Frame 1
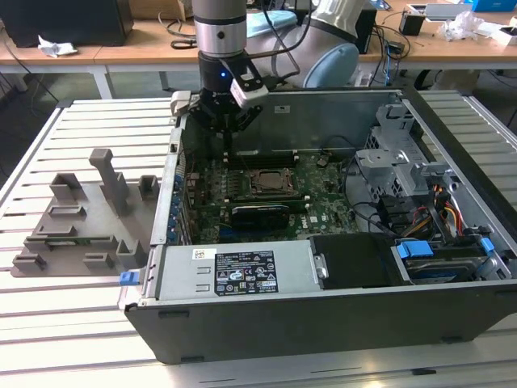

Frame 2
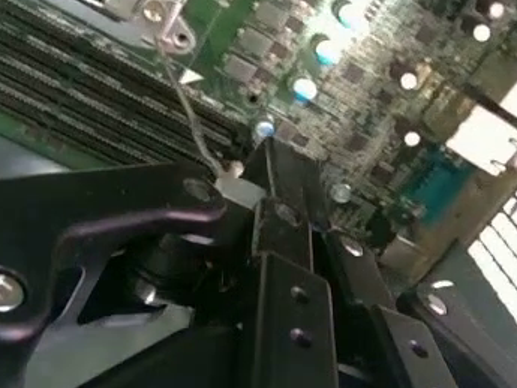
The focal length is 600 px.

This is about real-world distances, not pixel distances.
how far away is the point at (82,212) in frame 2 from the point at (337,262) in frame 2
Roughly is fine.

That's roughly 54 millimeters.

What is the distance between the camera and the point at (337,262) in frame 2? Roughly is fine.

Maybe 122 millimeters.

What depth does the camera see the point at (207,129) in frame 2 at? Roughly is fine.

220 millimeters, roughly.

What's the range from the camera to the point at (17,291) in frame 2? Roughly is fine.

The camera is 72 millimeters from the point at (17,291) in frame 2.

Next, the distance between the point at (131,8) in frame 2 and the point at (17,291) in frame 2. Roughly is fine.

My estimate is 144 millimeters.

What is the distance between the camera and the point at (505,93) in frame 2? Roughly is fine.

The camera is 196 millimeters from the point at (505,93) in frame 2.

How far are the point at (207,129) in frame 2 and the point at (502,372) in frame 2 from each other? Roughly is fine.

Roughly 140 millimeters.

